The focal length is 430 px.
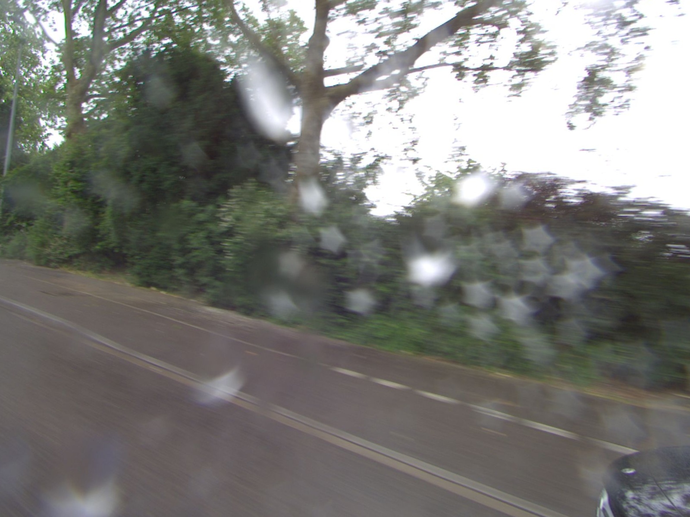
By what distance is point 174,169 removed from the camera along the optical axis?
39.3 ft

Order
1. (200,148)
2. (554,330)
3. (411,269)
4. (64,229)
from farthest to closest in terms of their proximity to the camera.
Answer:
(64,229), (200,148), (411,269), (554,330)

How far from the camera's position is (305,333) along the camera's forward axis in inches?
366

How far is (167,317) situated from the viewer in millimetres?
9032

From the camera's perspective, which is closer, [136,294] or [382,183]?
[136,294]

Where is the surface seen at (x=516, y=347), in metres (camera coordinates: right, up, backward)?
(3.09, -1.53, -7.66)

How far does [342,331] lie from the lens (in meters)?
9.34

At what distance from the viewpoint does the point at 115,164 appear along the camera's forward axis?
514 inches

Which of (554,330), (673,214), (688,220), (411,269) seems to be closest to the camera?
(688,220)

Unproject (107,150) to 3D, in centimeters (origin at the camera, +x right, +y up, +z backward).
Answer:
(-887, 388, -1585)

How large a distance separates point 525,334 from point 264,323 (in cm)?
554

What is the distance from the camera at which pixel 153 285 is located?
44.0ft

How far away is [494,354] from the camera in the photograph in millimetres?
7814

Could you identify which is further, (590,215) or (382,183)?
(382,183)

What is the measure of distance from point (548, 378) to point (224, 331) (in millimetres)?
6000

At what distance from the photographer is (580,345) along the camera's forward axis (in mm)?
7697

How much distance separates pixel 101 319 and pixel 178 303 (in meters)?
3.18

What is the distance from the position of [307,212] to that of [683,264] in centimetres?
752

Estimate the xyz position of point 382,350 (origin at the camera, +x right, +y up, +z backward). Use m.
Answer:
(0.76, -1.77, -8.52)

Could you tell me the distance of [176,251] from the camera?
1254 centimetres

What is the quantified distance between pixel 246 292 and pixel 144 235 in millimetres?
5599

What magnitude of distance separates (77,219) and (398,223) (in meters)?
13.0

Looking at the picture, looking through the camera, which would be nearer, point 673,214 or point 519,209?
point 673,214
